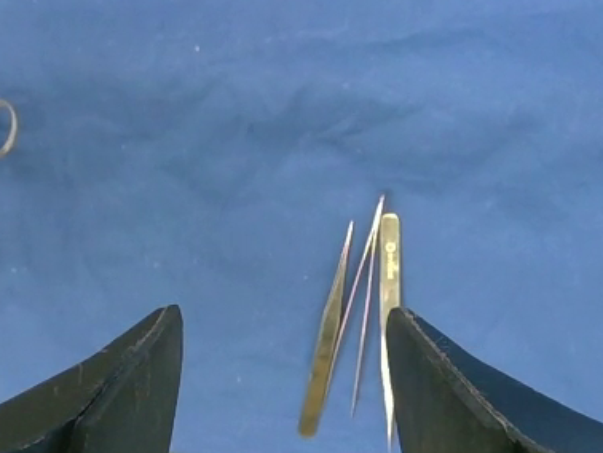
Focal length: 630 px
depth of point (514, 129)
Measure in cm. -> 29.8 cm
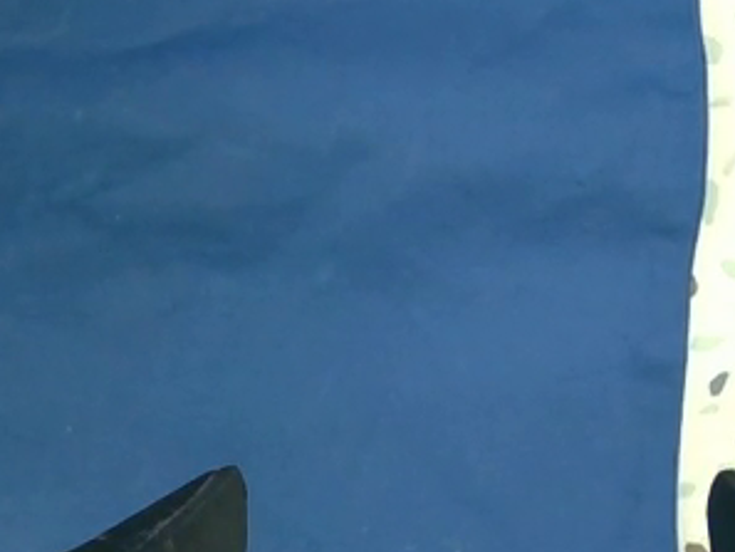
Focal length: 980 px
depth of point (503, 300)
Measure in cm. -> 35.1 cm
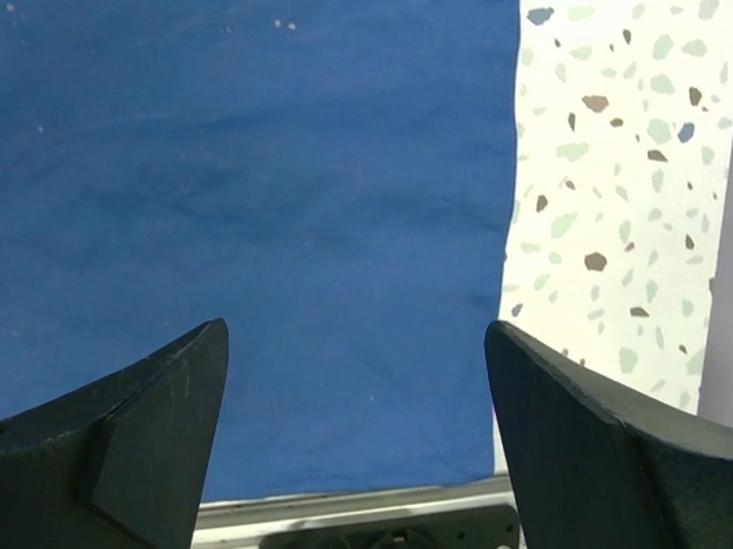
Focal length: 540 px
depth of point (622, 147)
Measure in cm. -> 39.1 cm
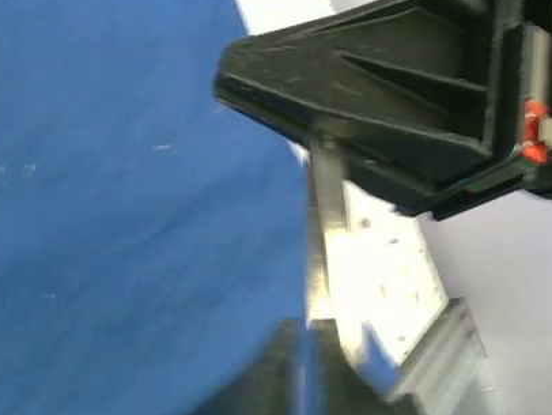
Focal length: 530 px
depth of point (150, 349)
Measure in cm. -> 37.5 cm
